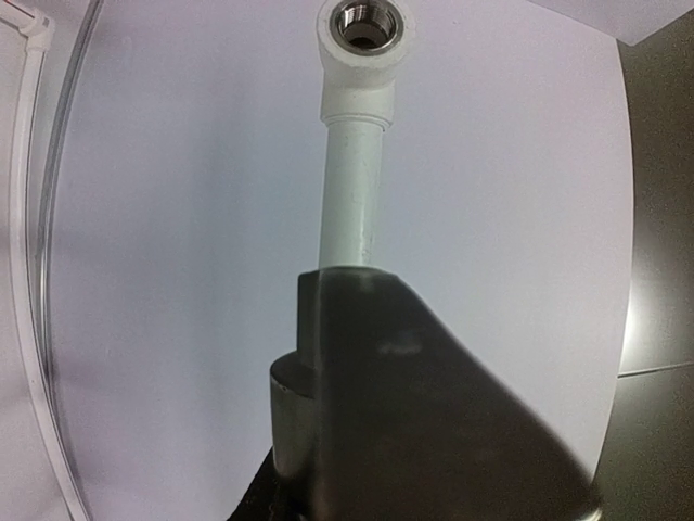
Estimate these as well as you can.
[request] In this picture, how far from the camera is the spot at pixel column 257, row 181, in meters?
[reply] The depth is 0.459 meters.
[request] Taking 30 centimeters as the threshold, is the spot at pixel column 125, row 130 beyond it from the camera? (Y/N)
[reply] Y
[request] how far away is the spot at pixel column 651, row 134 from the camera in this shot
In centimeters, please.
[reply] 53.3 centimeters or so.
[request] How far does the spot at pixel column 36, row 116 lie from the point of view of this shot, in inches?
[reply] The depth is 13.4 inches.
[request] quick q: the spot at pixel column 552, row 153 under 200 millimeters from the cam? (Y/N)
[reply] N
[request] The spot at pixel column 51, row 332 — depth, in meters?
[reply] Around 0.431 meters.
